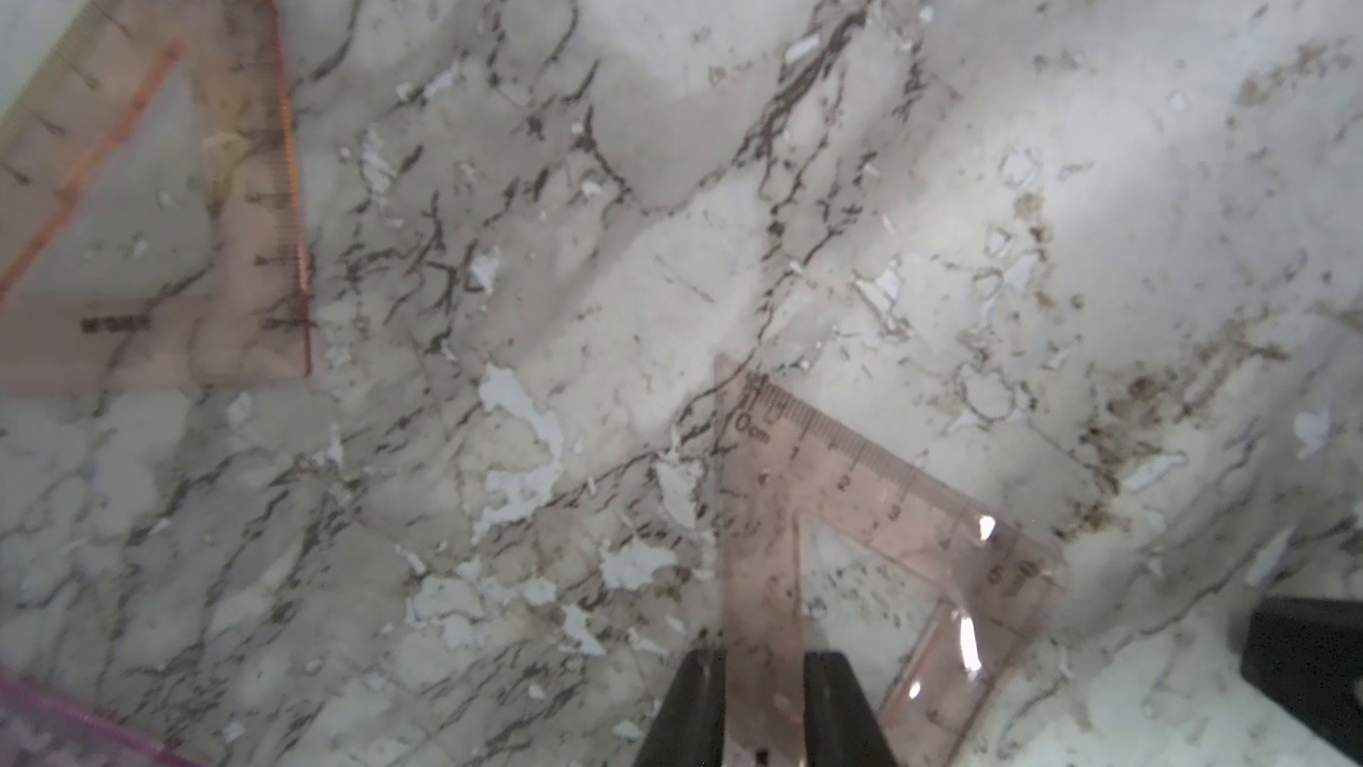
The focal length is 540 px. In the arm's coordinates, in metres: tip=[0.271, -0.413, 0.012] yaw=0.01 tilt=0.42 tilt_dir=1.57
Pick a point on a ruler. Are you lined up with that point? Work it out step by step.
Ruler: at (181, 0)
Going straight down, the gripper lands at: (759, 674)
Offset right in the image ≈ -0.095 m
Offset up in the image ≈ 0.109 m
Image right, in the arm's axes = (cos(yaw), sin(yaw)) = (cos(0.01), sin(0.01)) = (1.000, 0.010)
Image up, in the arm's axes = (-sin(yaw), cos(yaw)) = (-0.010, 1.000)
Move = offset right × image right + offset up × image up = -0.095 × (1.000, 0.010) + 0.109 × (-0.010, 1.000) = (-0.096, 0.108) m
New position = tip + move = (0.271, -0.413) + (-0.096, 0.108) = (0.175, -0.305) m
Length of the move = √((-0.096)² + 0.108²) = 0.144 m
Lined up (within 0.02 m)? 0.144 ≥ 0.02, so no
